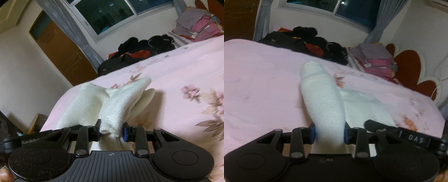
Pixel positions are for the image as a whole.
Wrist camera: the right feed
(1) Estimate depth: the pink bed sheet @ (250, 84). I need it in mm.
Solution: It's roughly 237 mm from the lens.
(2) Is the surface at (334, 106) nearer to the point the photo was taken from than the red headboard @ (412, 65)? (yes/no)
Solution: yes
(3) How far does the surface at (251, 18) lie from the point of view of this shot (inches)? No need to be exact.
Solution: Its depth is about 44 in.
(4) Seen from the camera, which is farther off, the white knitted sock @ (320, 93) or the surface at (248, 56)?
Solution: The surface at (248, 56), I'd say.
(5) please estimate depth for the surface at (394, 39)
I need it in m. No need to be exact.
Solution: 1.87 m from the camera.
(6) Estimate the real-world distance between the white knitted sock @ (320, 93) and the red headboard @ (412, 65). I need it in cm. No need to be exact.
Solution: Roughly 177 cm in a straight line.
